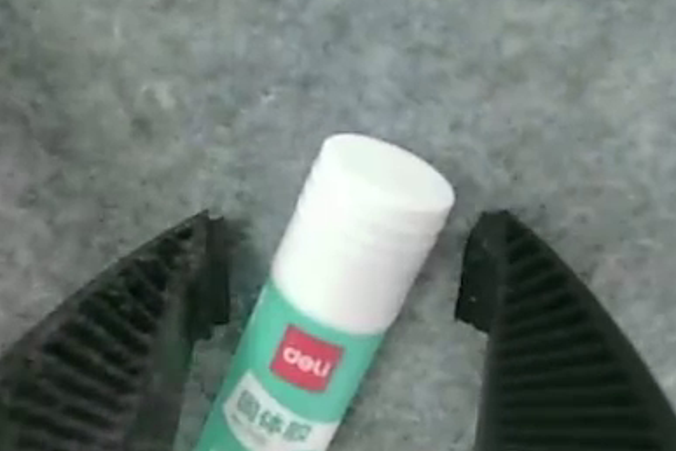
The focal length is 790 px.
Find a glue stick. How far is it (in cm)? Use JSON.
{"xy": [372, 205], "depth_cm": 10.8}
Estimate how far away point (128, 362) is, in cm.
9.8
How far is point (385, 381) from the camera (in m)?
0.13
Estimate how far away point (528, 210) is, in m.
0.12
